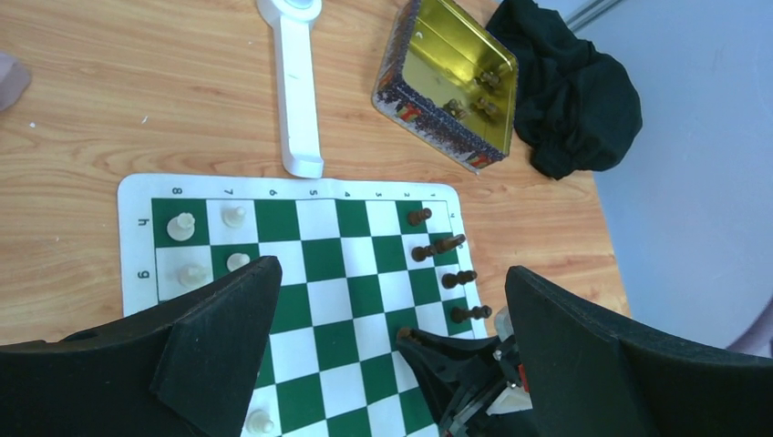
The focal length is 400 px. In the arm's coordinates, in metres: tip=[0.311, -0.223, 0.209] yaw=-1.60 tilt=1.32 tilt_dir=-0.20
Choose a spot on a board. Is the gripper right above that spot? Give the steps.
Board: at (337, 264)
Spot straight below the gripper: (246, 325)
Error right in the image ≈ 0.070 m
Error up in the image ≈ 0.061 m
Image right, in the arm's axes = (cos(yaw), sin(yaw)) = (cos(-1.60), sin(-1.60)) = (-0.029, -1.000)
Image up, in the arm's axes = (-sin(yaw), cos(yaw)) = (1.000, -0.029)
Move = error right × image right + error up × image up = 0.070 × (-0.029, -1.000) + 0.061 × (1.000, -0.029) = (0.059, -0.072) m
New position = tip + move = (0.311, -0.223) + (0.059, -0.072) = (0.370, -0.295) m
Distance to move = √(0.059² + (-0.072)²) = 0.093 m
Lined up (within 0.02 m)? 0.093 ≥ 0.02, so no
